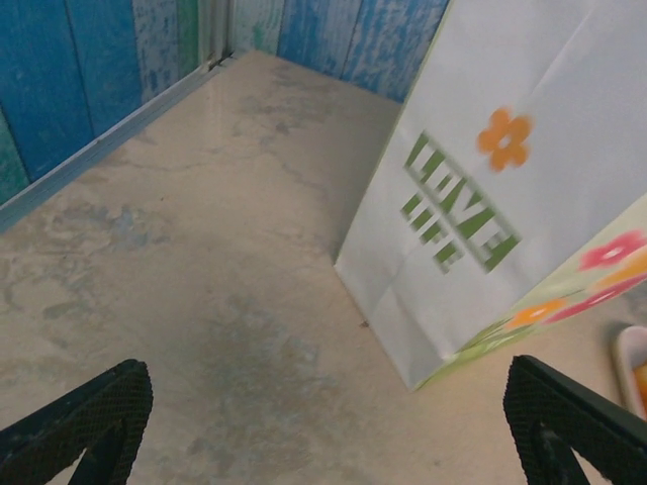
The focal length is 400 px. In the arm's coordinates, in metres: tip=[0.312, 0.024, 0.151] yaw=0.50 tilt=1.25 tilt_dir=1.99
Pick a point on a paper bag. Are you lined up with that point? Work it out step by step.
Paper bag: at (526, 202)
Where the gripper would land if lowered straight down: below the picture
Offset right in the picture ≈ 0.083 m
Offset up in the picture ≈ 0.081 m
Picture right, in the arm's axes = (cos(yaw), sin(yaw)) = (cos(0.50), sin(0.50)) = (0.878, 0.479)
Picture up, in the arm's axes = (-sin(yaw), cos(yaw)) = (-0.479, 0.878)
Move = offset right · picture right + offset up · picture up = 0.083 · (0.878, 0.479) + 0.081 · (-0.479, 0.878) = (0.034, 0.111) m
New position = tip + move = (0.312, 0.024) + (0.034, 0.111) = (0.346, 0.135) m
Length of the move = √(0.034² + 0.111²) = 0.116 m
Lined up (within 0.02 m)? 0.116 ≥ 0.02, so no
